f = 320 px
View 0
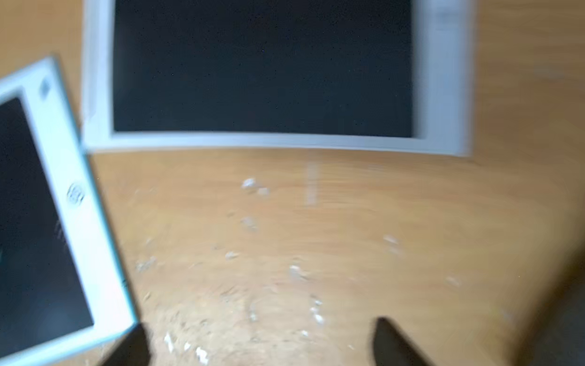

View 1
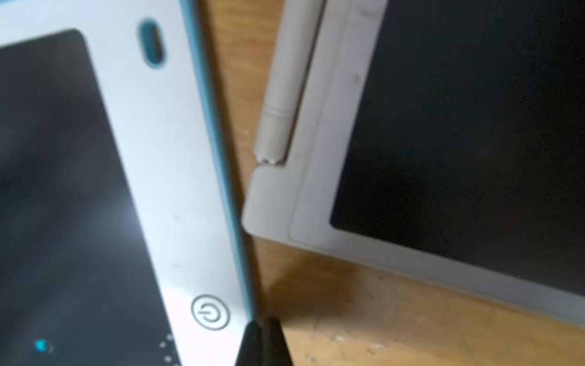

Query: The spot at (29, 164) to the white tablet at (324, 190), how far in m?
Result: 0.087 metres
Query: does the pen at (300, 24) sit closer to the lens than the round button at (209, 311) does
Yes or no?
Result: yes
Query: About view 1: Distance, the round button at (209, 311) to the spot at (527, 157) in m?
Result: 0.092 metres
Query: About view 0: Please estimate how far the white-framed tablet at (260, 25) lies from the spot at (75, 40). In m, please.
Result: 0.136 metres
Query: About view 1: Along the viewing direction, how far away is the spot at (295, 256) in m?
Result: 0.093 metres
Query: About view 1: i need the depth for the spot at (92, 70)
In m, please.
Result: 0.075 metres
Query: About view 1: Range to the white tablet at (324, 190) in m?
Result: 0.083 metres
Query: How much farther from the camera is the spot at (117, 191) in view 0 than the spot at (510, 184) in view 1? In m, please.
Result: 0.130 metres
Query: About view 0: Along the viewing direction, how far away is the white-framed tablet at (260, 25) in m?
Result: 0.206 metres
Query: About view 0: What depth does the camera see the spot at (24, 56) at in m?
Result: 0.203 metres
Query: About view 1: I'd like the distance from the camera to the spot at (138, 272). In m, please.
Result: 0.099 metres
